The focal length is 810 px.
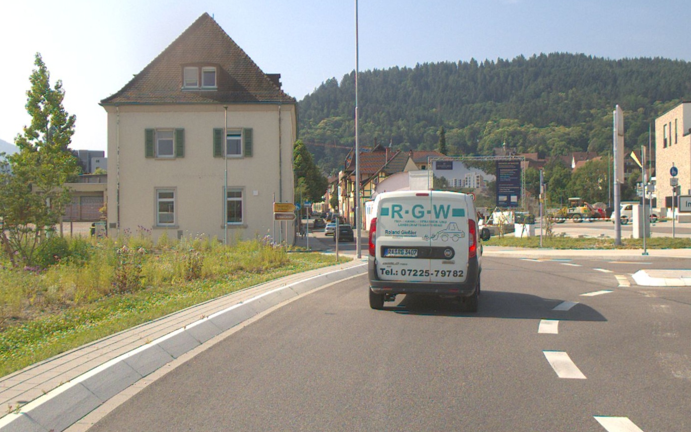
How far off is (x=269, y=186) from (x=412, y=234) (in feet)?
125

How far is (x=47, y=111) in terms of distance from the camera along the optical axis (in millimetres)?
24617

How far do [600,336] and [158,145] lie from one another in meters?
42.7

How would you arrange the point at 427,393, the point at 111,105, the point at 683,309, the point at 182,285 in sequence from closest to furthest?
1. the point at 427,393
2. the point at 683,309
3. the point at 182,285
4. the point at 111,105

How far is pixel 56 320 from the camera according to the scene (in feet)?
36.3

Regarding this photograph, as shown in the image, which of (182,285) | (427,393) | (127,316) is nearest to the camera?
(427,393)

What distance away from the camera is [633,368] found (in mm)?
8183

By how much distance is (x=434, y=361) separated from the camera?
8395 mm

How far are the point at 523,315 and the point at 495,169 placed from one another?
145ft

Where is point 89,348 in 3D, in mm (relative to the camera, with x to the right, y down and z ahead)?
(-2528, 1252, 7950)

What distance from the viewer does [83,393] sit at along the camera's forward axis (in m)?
6.25

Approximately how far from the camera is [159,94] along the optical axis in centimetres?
4991

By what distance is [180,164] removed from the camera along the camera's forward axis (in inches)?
1960

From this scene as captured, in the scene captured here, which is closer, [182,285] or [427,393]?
[427,393]

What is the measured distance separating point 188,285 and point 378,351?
827cm

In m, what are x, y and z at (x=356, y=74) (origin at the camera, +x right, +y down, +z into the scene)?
(0.35, -4.25, 25.40)

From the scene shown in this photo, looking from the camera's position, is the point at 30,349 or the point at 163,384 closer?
the point at 163,384

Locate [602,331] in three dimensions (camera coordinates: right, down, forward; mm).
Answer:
(3425, 1463, 10945)

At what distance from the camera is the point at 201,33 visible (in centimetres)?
5285

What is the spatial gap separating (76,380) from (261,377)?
174 cm

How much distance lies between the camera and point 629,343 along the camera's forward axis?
383 inches

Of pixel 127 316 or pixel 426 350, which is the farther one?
pixel 127 316

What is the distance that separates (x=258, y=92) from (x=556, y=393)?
4467 centimetres
